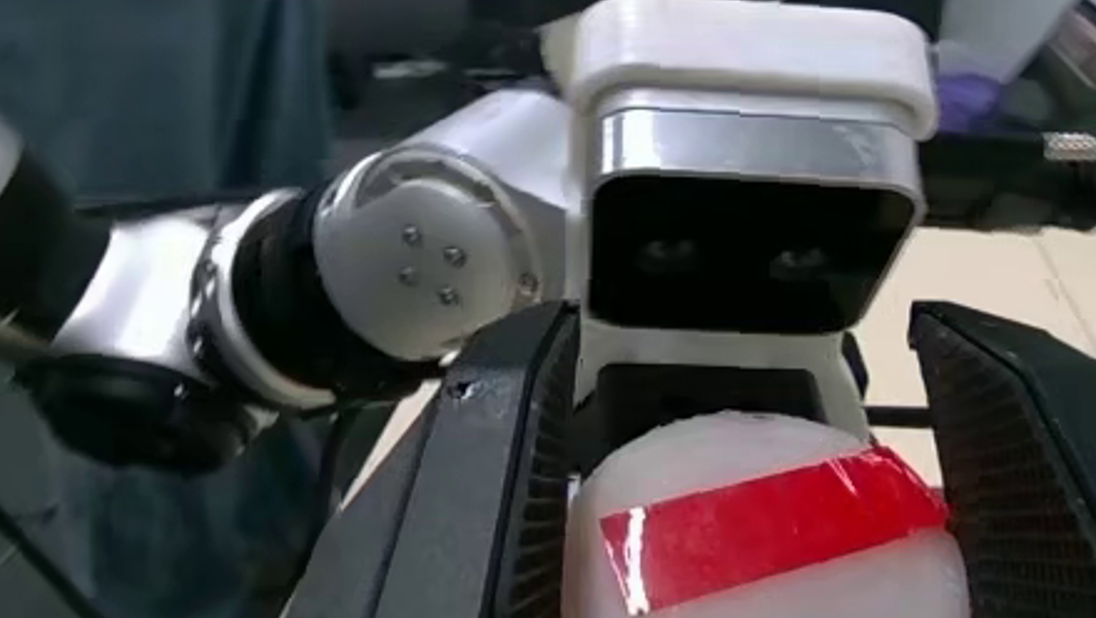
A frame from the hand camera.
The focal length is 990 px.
### Check the length of the red label strip.
Roughly 3.1 cm.

### Checking: how far is the red label strip from my camera right now?
Roughly 8.9 cm.

